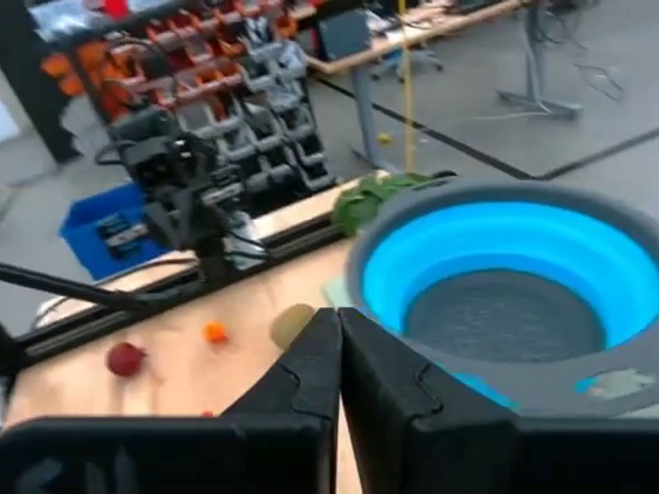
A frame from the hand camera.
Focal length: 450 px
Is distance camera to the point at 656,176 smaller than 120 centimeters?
no
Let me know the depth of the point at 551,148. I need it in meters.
2.586
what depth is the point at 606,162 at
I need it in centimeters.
236.1
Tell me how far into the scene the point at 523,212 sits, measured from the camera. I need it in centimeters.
37.4
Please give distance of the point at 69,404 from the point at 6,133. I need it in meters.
5.199
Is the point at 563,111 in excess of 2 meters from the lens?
yes
